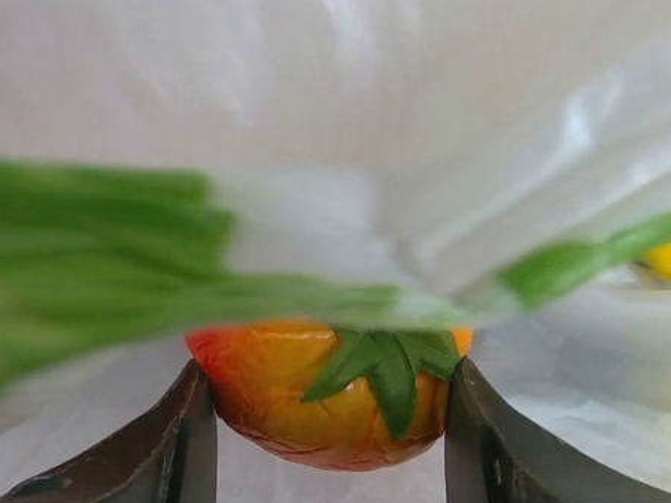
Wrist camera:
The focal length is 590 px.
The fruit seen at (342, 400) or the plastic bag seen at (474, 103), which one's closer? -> The fruit, I think.
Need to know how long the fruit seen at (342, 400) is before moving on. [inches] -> 2.0in or so.
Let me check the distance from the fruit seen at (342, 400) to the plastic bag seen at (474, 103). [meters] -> Around 0.115m, point to point.
